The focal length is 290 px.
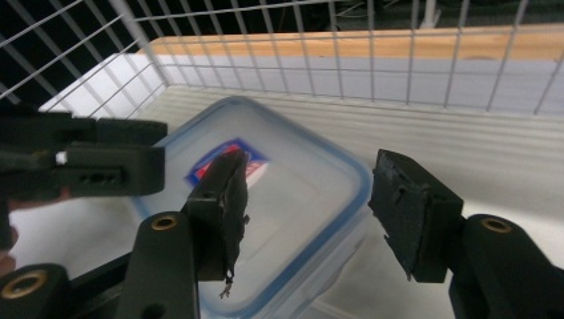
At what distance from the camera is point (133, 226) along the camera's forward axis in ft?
0.740

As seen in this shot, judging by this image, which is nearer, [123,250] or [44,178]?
[44,178]

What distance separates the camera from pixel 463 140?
0.184m

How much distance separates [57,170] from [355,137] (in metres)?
0.173

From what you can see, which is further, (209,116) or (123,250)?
(123,250)

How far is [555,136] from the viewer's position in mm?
169

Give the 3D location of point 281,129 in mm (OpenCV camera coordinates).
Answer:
(0, -18, 174)

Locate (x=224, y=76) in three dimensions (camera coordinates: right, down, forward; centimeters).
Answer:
(-6.2, -9.2, 31.6)

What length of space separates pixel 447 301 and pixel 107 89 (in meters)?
0.452

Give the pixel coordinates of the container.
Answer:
[293, 200]

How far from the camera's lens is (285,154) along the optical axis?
166mm

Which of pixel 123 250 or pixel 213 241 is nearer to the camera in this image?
pixel 213 241

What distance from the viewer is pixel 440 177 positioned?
0.559 ft

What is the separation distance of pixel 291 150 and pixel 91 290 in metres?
0.120

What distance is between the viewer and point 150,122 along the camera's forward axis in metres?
0.180

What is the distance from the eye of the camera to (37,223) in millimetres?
255

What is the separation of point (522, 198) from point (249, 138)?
15.2 centimetres

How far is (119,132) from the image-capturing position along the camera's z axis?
0.564 feet
